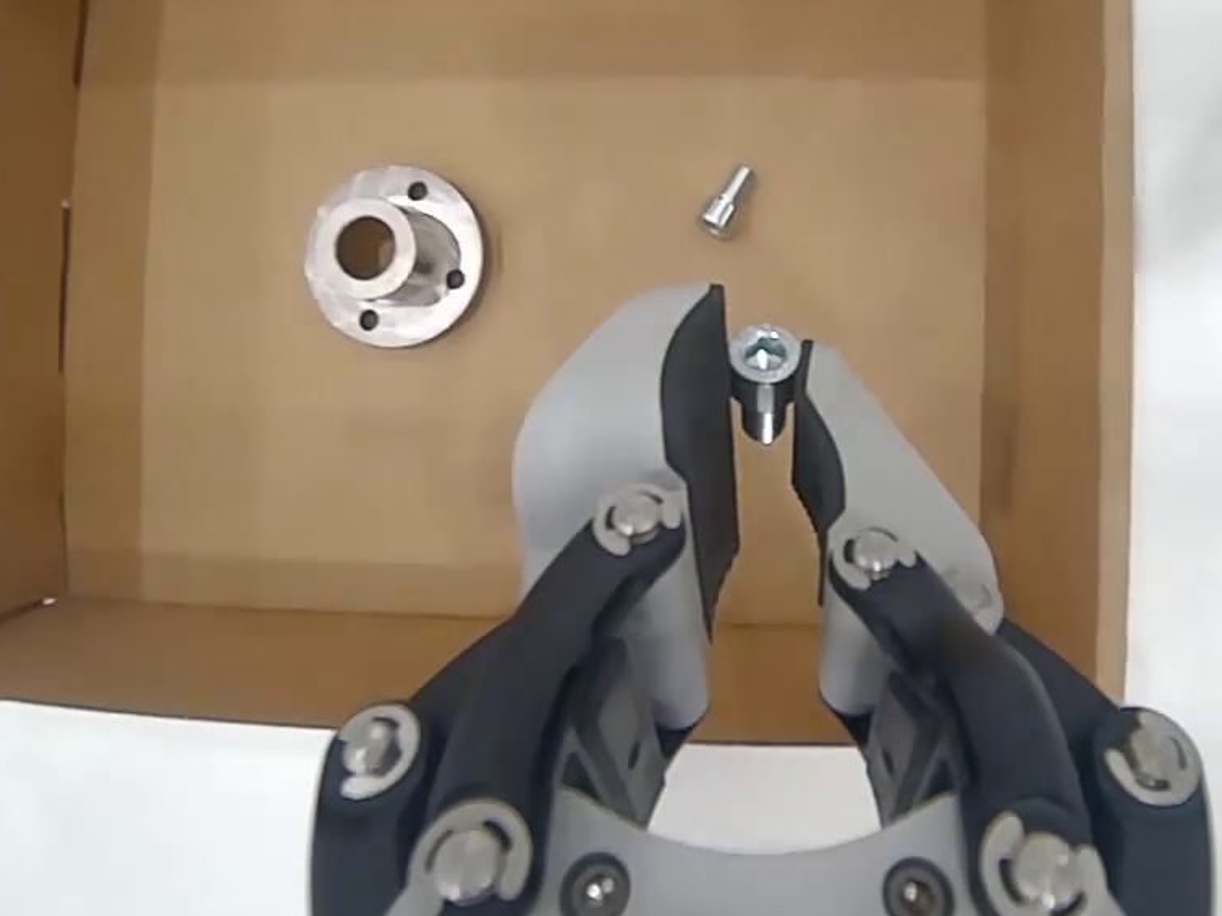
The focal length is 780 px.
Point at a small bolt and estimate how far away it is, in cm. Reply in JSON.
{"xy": [763, 379], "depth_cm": 12.5}
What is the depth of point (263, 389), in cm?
24.1
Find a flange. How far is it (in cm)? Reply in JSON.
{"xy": [395, 279], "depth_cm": 22.0}
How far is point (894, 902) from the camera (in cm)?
6.1
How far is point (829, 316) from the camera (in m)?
0.234
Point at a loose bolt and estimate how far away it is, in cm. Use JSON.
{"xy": [724, 203], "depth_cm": 22.8}
